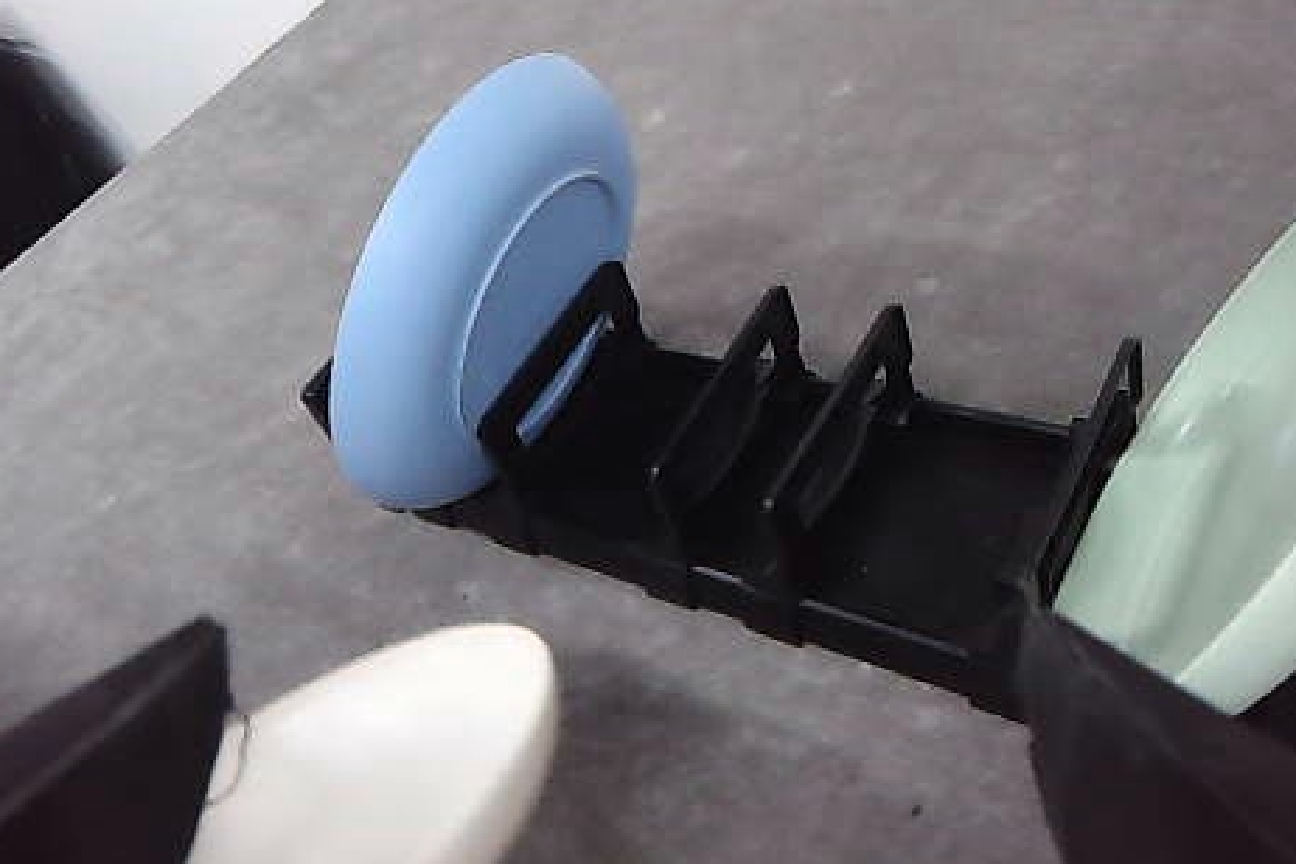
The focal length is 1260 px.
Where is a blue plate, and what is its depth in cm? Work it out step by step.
Pixel: (514, 200)
Edges: (352, 481), (594, 80)
Span in the image = sqrt((594 - 352)^2 + (481 - 80)^2) = 468 px
Actual span: about 18.3 cm
Depth = focal length * actual span / span in the image = 1260 * 18.3 / 468 = 49.3 cm
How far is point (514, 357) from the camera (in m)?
0.512
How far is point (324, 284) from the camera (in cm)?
76.3
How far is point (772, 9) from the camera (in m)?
0.817
